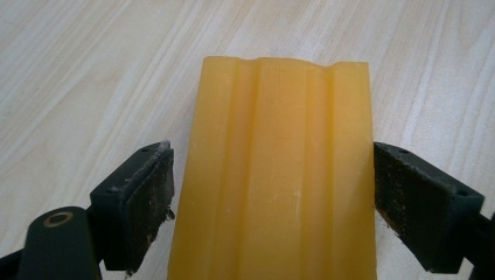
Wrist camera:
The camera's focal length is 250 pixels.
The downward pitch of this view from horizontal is 73 deg.
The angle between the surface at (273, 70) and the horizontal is 1 deg.
